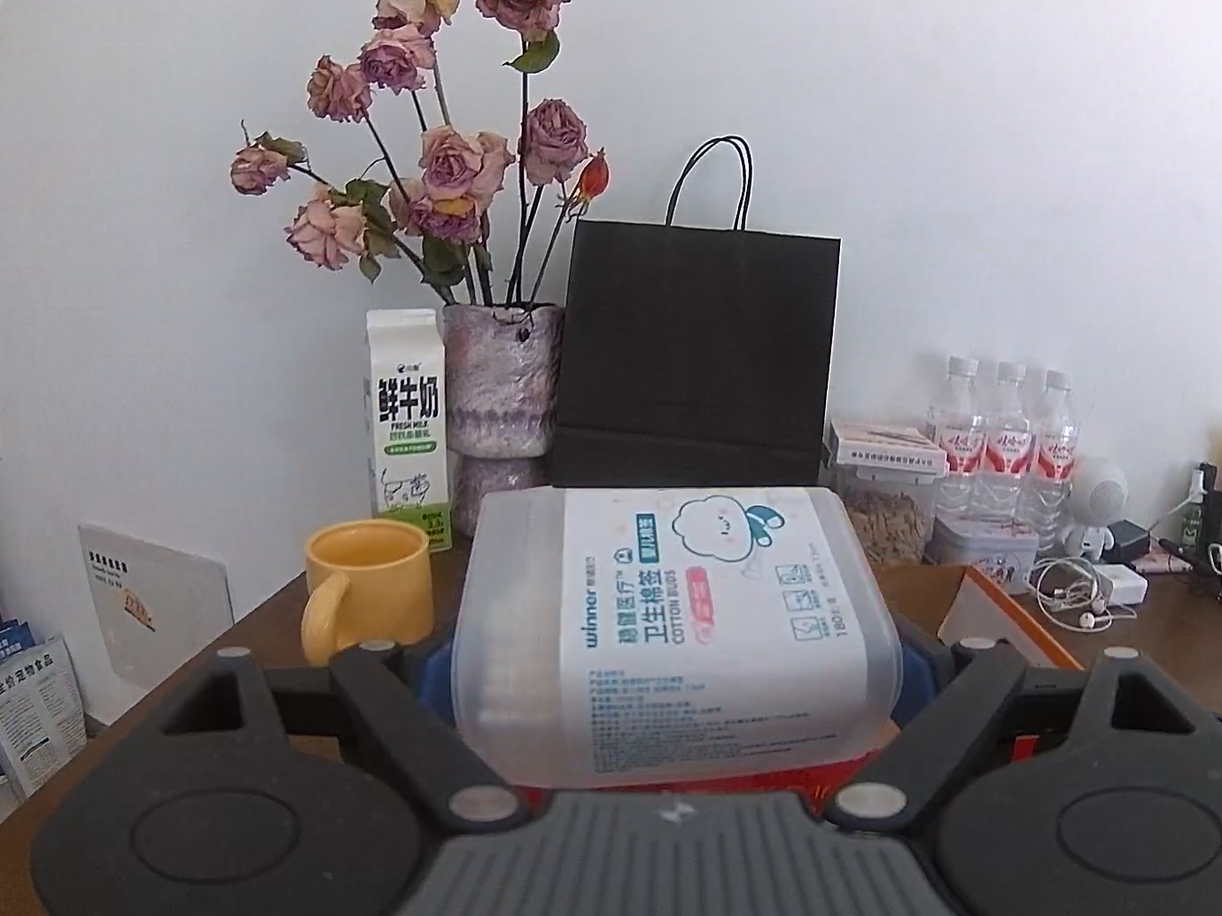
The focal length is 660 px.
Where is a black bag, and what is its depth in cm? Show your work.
Location: (695, 357)
Endpoints: (567, 304), (832, 327)
Apparent span = √((832 - 567)² + (327 - 304)²) = 266 px
Actual span ≈ 24.6 cm
Depth = focal length · actual span / apparent span = 660 · 24.6 / 266 = 61.0 cm
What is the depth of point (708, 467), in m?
0.625
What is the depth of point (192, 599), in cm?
84.0
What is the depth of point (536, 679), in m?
0.107
